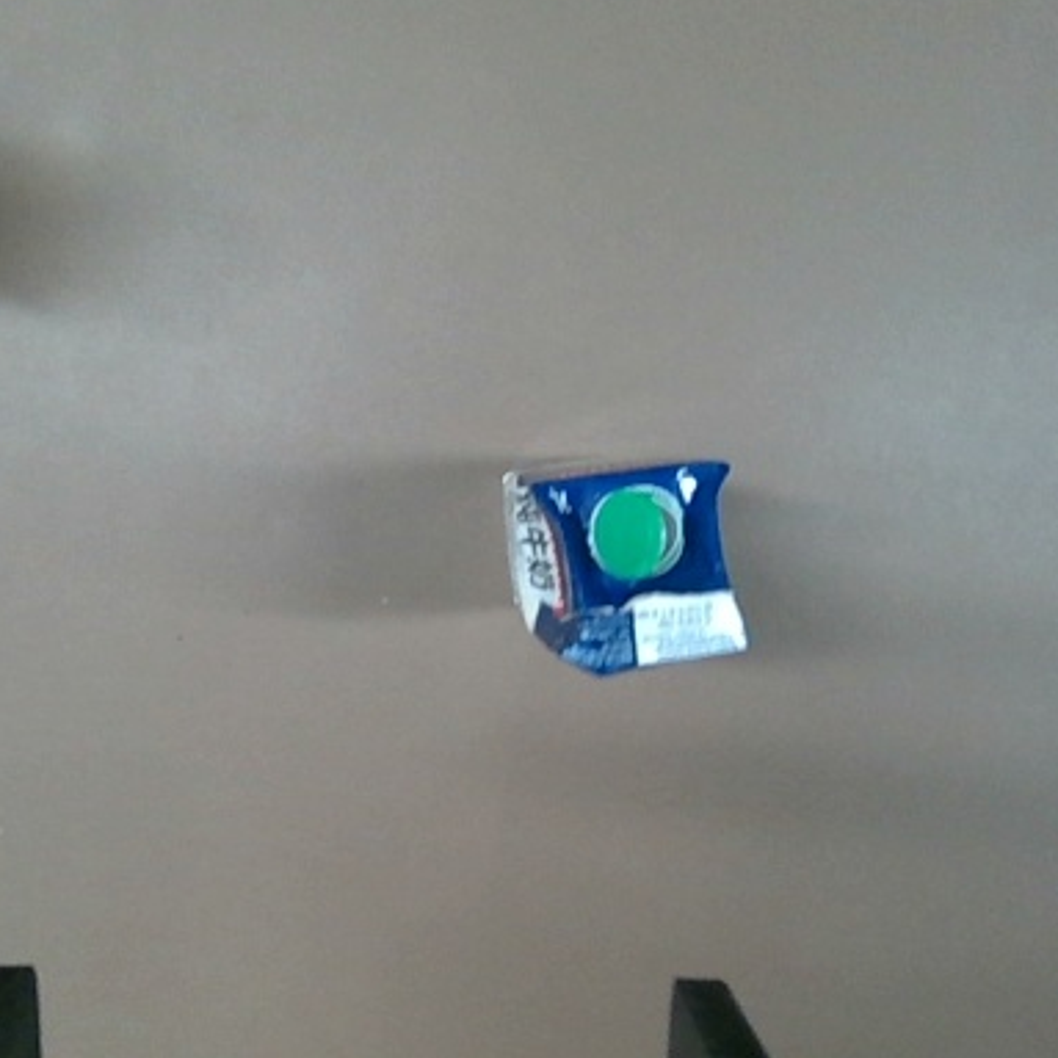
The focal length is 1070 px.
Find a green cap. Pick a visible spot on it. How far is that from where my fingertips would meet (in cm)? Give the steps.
Where the fingertips would meet: at (355, 1035), depth ≈ 16.4 cm
Green cap: at (639, 520), depth ≈ 37.7 cm
Forward = object depth − fingertip depth = 37.7 − 16.4 = 21.3 cm
Right of the fingertips ≈ 8.6 cm
Down from the fingertips ≈ -10.1 cm
Straight-line distance = √(forward² + right² + down²) = √(21.3² + 8.6² + (-10.1)²) = 25.1 cm
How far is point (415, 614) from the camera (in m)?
0.581
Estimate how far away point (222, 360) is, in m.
0.560
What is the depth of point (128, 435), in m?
0.567
